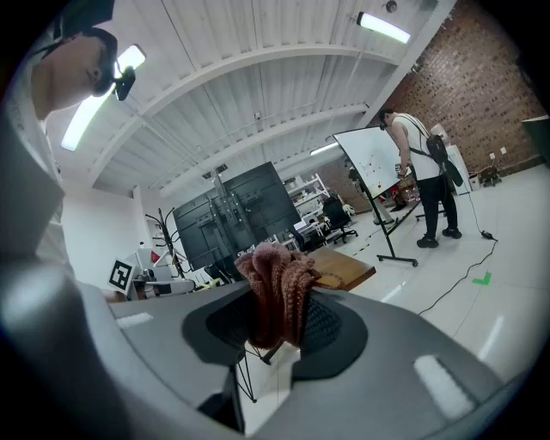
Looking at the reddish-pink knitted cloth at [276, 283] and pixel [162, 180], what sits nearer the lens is the reddish-pink knitted cloth at [276, 283].
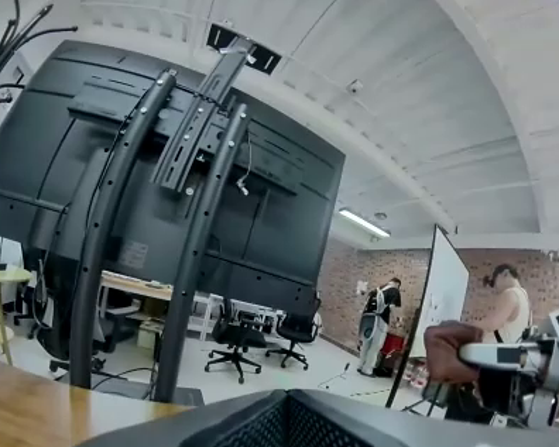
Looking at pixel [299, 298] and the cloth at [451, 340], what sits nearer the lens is the cloth at [451, 340].
